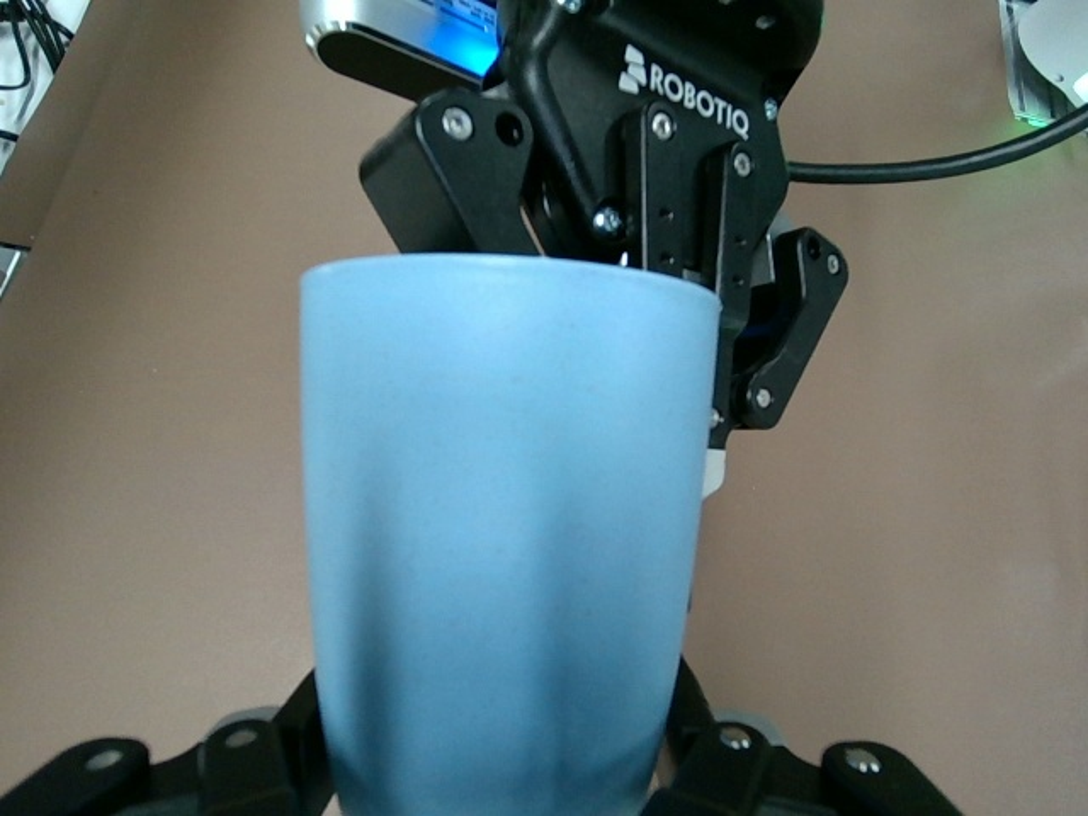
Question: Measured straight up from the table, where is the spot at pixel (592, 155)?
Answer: 378mm

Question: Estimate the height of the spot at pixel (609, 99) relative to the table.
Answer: 379mm

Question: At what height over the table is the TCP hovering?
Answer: 320mm

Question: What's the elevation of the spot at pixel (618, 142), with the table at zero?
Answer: 377mm

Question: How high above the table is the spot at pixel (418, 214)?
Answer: 378mm

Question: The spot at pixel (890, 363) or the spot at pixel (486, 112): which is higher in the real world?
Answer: the spot at pixel (486, 112)

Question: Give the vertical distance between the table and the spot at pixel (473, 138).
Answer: 390mm

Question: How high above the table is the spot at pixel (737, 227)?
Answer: 367mm

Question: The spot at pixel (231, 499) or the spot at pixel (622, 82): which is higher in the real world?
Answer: the spot at pixel (622, 82)

